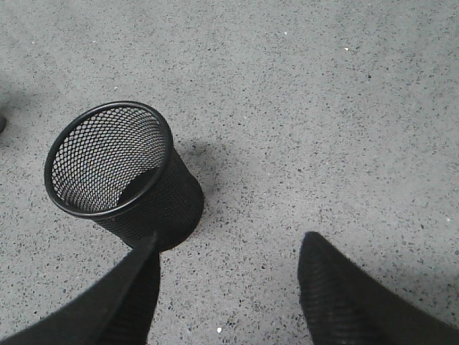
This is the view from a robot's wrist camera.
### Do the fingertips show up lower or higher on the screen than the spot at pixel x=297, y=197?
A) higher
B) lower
B

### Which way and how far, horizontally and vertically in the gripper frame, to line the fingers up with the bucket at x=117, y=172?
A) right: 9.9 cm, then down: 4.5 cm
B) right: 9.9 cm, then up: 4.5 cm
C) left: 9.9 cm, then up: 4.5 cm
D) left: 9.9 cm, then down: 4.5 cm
D

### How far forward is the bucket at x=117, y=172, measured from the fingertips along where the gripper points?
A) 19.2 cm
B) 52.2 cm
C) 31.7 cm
A

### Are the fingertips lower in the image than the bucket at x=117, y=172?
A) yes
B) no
A

